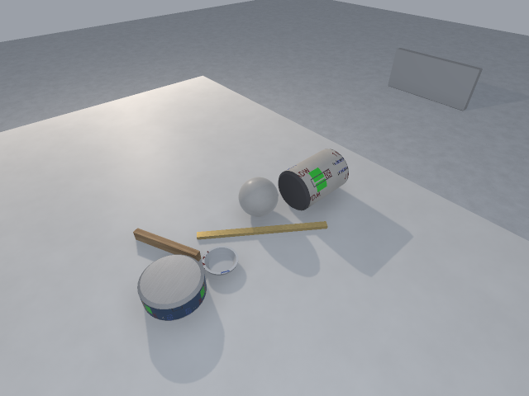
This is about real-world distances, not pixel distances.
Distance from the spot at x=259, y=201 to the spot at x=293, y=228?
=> 7.1 centimetres
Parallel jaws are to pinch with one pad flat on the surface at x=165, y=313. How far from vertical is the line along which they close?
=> 89 deg
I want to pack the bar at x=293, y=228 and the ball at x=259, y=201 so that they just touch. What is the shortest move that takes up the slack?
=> 1.7 centimetres
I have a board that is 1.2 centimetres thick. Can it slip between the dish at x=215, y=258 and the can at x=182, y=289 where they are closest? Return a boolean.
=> false
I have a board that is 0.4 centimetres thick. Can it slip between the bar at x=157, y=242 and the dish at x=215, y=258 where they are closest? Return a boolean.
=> true
